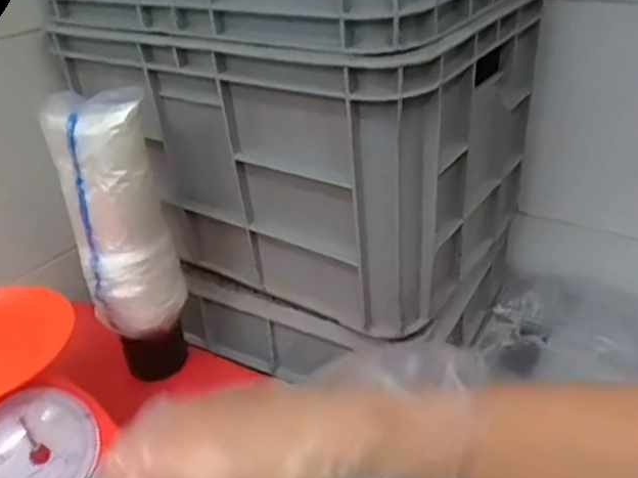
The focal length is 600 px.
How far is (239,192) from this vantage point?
646 millimetres

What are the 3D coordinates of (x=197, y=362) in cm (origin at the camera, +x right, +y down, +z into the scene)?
(-14.4, 14.7, 71.5)

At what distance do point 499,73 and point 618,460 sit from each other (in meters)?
0.47

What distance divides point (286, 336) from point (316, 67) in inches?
13.14

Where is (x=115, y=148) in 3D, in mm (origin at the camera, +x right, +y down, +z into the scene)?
(-184, -81, 539)

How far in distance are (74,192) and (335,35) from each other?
29.5cm

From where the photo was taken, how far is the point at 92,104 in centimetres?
54.3

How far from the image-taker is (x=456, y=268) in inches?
25.73

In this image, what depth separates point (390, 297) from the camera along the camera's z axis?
60.3 cm

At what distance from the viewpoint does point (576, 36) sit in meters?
0.44

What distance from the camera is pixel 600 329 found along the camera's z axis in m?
0.70

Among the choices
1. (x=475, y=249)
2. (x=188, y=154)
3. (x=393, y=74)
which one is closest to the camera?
(x=393, y=74)

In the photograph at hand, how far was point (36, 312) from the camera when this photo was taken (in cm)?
54.0

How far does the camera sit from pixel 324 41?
509 mm

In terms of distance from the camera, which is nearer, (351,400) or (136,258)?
(351,400)

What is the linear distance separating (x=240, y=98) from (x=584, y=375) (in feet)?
1.54

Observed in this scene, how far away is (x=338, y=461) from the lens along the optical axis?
260 millimetres

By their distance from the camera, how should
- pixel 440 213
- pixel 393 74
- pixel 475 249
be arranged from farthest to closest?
pixel 475 249, pixel 440 213, pixel 393 74

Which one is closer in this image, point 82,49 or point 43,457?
point 43,457

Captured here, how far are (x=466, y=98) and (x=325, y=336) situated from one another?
0.968 ft

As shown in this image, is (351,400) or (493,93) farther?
(493,93)

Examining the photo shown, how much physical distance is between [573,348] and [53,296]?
552 millimetres

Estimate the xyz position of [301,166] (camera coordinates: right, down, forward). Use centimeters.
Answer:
(-1.7, -7.0, 57.7)
